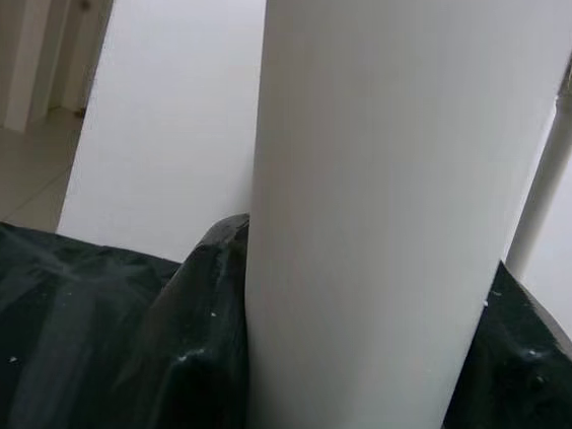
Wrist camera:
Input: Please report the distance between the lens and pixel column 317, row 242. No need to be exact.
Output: 5 cm
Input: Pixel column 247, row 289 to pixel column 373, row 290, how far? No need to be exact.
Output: 2 cm
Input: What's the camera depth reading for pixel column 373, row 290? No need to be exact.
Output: 5 cm
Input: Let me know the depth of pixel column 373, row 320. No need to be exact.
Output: 5 cm
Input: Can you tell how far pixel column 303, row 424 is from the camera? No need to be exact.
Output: 6 cm
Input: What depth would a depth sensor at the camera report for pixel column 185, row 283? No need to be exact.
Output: 6 cm
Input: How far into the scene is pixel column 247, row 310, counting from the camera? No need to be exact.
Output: 6 cm
